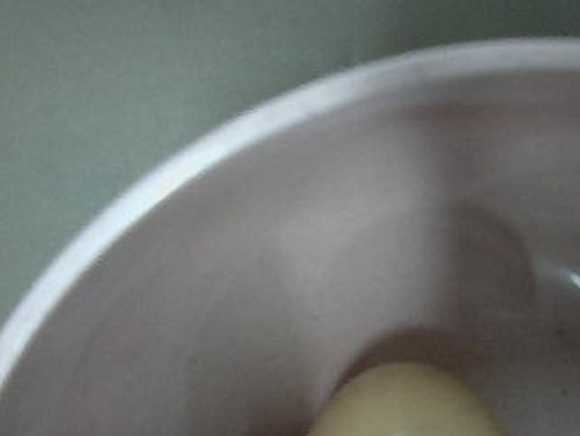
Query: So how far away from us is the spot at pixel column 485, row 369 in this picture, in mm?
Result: 155 mm.
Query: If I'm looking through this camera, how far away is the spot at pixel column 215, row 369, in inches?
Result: 6.1 in.
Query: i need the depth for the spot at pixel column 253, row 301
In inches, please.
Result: 6.1 in.
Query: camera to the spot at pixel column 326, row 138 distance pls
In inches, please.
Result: 5.8 in.
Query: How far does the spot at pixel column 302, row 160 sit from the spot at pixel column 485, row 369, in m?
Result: 0.052 m.
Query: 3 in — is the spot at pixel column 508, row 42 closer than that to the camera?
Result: No.
